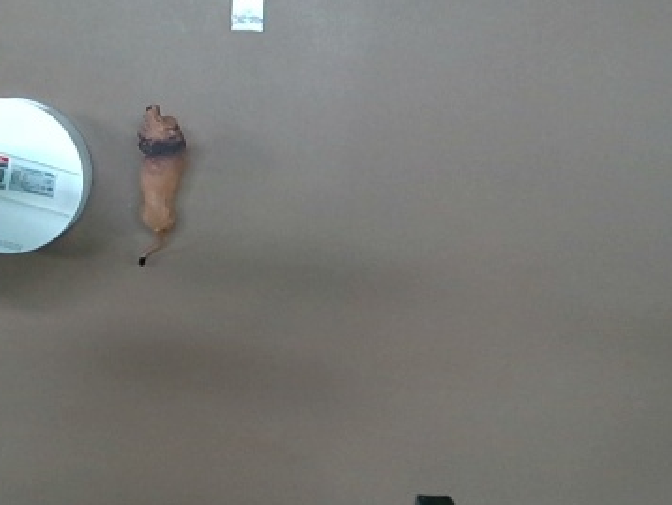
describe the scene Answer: A plain brown-grey surface is seen from above, mostly empty. On the left there's a small orange-brown lion figure with a dark mane, next to a round white object with a label that's cut off by the frame. A small white tag sits at the top edge and a bit of something black shows at the bottom.
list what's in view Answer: A lion figurine, a round white object with a label, a small white tag and a black bit at the bottom edge, all against a plain brownish surface.
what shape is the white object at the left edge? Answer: Round, like a disc.
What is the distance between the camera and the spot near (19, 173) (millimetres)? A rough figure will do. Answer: 524 millimeters
